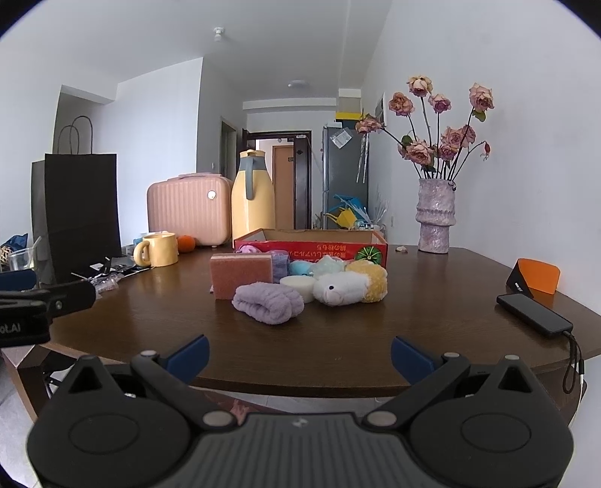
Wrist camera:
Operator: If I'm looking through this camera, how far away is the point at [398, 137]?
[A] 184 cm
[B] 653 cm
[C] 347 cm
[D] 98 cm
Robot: [A] 184 cm
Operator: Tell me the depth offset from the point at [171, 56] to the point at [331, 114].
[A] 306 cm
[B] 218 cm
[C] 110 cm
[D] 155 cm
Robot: [B] 218 cm
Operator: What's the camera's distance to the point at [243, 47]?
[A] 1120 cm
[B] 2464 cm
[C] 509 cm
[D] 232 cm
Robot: [D] 232 cm
